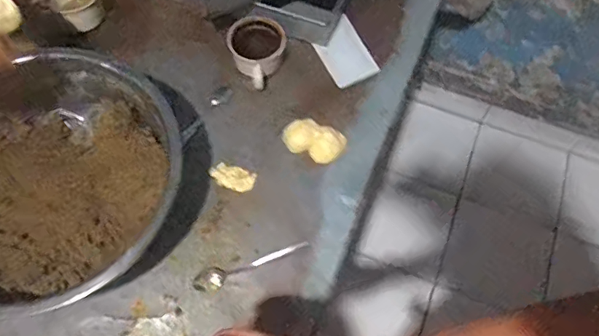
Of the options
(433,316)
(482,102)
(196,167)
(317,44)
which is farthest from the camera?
(482,102)

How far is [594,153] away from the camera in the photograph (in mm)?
1567

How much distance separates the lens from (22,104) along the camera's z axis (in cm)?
70.9

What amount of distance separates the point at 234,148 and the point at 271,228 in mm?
143

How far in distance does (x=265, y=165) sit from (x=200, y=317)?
24.0 cm

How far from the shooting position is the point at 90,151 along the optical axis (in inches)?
28.23

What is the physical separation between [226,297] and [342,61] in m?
0.434

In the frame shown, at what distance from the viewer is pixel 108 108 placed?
28.70 inches

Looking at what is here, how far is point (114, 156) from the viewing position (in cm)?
70.0

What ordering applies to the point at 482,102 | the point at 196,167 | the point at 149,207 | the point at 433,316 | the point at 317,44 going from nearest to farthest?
the point at 149,207, the point at 196,167, the point at 317,44, the point at 433,316, the point at 482,102

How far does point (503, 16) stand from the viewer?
1300 millimetres

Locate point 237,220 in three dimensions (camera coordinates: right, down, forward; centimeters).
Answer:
(-8.9, 7.7, 71.3)

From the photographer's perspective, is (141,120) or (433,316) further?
(433,316)

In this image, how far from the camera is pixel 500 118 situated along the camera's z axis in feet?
5.338

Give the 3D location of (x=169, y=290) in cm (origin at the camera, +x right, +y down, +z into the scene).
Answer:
(-17.3, 16.3, 65.4)

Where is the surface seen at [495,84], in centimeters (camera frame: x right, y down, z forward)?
(61.0, -26.1, 152.7)

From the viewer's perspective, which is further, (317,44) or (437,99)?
(437,99)

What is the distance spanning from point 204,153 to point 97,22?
323 millimetres

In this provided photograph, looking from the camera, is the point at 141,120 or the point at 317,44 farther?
the point at 317,44

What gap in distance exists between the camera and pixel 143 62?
33.34 inches

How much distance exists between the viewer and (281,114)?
0.798 metres

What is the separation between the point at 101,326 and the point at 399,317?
893 mm

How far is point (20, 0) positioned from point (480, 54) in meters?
1.191
